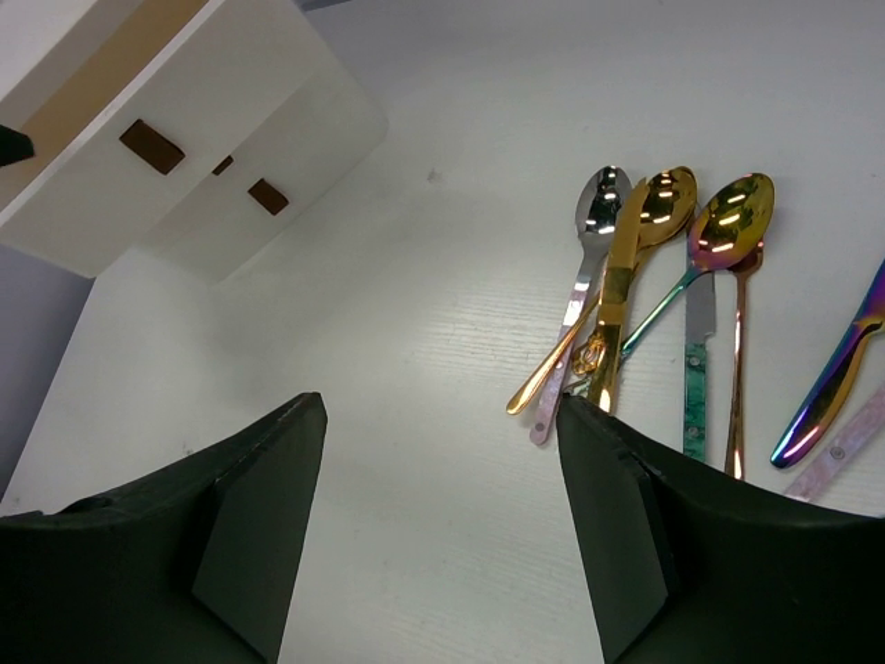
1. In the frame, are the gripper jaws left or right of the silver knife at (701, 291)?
left
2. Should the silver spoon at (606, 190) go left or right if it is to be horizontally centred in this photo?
left
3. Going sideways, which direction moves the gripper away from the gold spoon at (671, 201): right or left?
left
